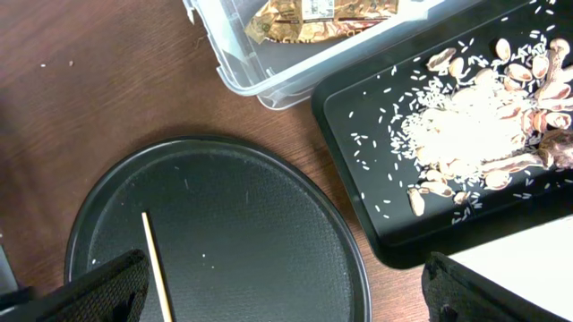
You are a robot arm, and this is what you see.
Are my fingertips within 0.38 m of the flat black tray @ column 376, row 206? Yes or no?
Yes
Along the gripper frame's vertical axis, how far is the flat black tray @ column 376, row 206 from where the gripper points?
0.093 m down
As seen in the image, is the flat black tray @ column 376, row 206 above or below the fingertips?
Above
